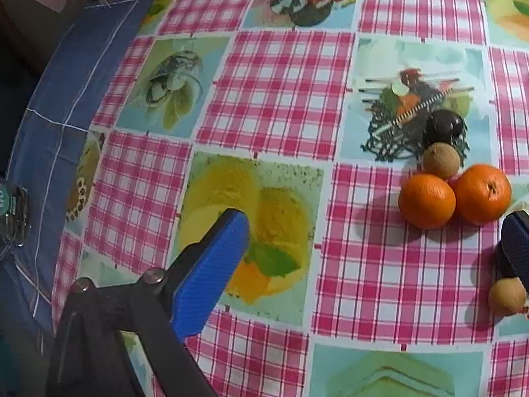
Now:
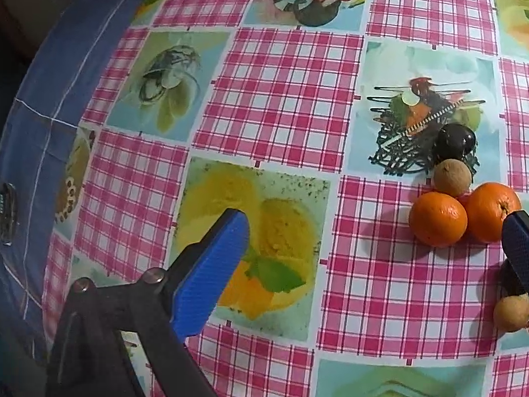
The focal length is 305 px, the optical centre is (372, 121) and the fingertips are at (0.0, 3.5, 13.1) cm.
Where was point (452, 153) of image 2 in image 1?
[441, 138]
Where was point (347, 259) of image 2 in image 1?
[340, 243]
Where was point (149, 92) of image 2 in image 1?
[156, 95]
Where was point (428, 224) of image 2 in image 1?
[416, 205]
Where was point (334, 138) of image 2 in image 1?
[327, 128]
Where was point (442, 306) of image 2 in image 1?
[436, 289]
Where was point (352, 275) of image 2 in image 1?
[346, 259]
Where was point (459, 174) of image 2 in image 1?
[447, 157]
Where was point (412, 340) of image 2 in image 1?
[406, 324]
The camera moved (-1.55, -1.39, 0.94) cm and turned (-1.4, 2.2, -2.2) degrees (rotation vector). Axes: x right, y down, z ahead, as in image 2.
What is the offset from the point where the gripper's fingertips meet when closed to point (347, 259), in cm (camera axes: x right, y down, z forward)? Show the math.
Match in image 1: (340, 243)
Lens distortion: too large to triangulate
Estimated depth: about 18.5 cm
Right of the camera: about -1.7 cm
Down from the camera: about 9.0 cm
From the fingertips = (right, down, depth) - fingertips = (-1.7, 9.0, 18.5) - (0.0, 3.5, 13.1) = (-1.7, 5.5, 5.4) cm
Between the fingers? no
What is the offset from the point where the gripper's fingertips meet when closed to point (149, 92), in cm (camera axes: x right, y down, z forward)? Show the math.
Match in image 1: (156, 95)
Lens distortion: too large to triangulate
Estimated depth: about 23.2 cm
Right of the camera: about -21.1 cm
Down from the camera: about -2.7 cm
From the fingertips = (right, down, depth) - fingertips = (-21.1, -2.7, 23.2) - (0.0, 3.5, 13.1) = (-21.1, -6.2, 10.1) cm
Between the fingers? no
